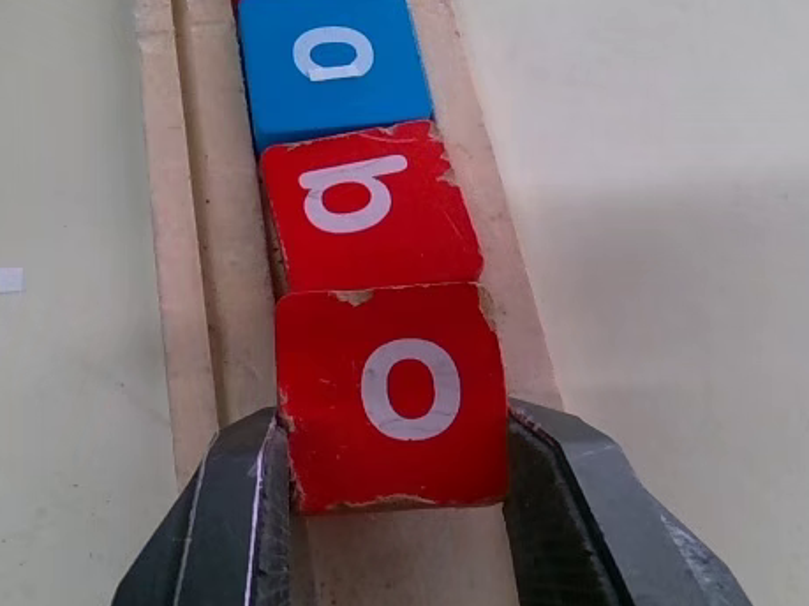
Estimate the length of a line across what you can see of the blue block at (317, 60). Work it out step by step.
Actual size ≈ 3.2 cm
Opposite edges: (245, 74), (417, 41)
Size in pixels = sqrt((417 - 245)^2 + (74 - 41)^2) = 175 px
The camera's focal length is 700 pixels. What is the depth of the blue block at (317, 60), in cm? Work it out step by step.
Depth = focal length * actual size / size in pixels = 700 * 3.2 / 175 = 12.8 cm
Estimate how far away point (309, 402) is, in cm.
9.4
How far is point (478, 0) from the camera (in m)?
0.135
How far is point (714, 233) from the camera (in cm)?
12.1
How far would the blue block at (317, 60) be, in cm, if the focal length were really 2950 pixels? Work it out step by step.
Depth = focal length * actual size / size in pixels = 2950 * 3.2 / 175 = 53.9 cm
